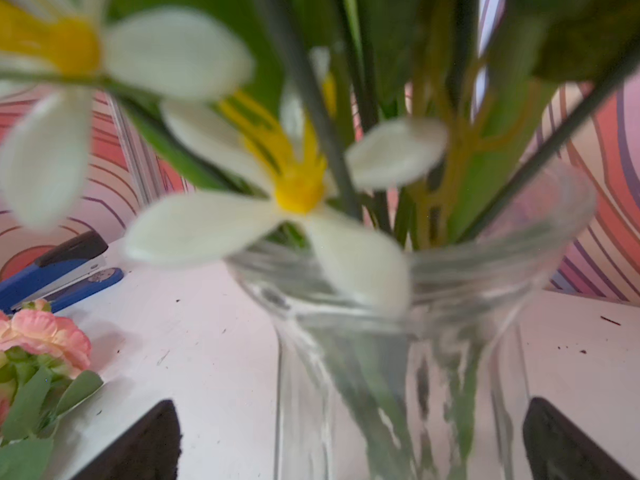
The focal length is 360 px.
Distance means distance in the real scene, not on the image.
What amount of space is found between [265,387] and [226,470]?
6.1cm

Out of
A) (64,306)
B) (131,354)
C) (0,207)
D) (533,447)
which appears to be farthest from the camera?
(0,207)

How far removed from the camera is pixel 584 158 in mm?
304

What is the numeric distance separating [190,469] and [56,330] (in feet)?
0.51

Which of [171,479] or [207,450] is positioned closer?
[171,479]

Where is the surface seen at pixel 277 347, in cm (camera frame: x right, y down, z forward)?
(-3.6, 8.7, 32.7)

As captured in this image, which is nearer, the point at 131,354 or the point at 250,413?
the point at 250,413

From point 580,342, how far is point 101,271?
0.54 meters

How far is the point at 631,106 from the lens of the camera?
27.2 cm

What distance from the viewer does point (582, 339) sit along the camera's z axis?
270 millimetres

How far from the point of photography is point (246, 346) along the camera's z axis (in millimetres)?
335

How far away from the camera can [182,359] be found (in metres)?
0.33

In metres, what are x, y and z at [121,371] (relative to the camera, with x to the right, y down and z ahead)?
(-0.169, 0.104, 0.335)

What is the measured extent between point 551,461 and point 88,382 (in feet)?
1.06

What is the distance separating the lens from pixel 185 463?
0.25 metres

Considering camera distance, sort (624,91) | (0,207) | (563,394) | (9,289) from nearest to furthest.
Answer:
(563,394) < (624,91) < (9,289) < (0,207)

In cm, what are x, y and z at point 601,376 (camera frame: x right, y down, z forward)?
(19.9, 8.9, 23.9)

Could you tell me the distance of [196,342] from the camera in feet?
1.15

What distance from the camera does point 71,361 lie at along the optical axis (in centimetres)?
29.8

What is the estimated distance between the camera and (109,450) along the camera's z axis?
0.08 m

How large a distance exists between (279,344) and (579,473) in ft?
0.91

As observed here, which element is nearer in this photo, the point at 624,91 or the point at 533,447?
the point at 533,447
